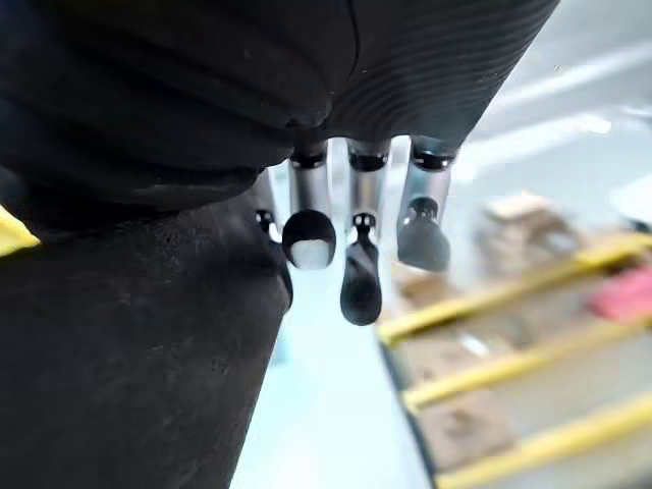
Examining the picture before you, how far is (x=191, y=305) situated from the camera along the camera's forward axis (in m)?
0.07

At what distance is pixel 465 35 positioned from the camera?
0.06 meters

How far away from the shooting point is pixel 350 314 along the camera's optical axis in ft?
0.44

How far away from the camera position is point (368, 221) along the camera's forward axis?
13.9cm

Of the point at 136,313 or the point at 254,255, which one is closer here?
the point at 136,313

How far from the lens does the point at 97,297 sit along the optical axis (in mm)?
64

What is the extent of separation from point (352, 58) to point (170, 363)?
0.07m

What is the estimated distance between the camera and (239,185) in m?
0.08

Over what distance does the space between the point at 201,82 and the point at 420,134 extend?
7.7cm

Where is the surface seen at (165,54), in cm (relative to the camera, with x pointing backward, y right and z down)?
(-4.2, -2.1, -2.8)

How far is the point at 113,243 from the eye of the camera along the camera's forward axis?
0.203 feet

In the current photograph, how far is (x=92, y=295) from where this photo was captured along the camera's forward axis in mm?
64

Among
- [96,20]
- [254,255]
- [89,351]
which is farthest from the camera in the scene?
[254,255]

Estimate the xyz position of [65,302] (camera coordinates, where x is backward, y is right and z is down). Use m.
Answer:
(-0.060, -0.050, 0.009)

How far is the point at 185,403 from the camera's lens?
0.07 meters

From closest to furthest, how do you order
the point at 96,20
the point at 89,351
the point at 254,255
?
the point at 96,20 < the point at 89,351 < the point at 254,255

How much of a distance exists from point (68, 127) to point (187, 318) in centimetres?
4.2

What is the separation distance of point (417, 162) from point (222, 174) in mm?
91

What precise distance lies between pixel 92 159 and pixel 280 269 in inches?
2.62

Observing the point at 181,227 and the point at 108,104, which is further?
the point at 181,227

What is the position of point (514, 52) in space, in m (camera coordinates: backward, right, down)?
(-0.069, 0.044, -0.046)
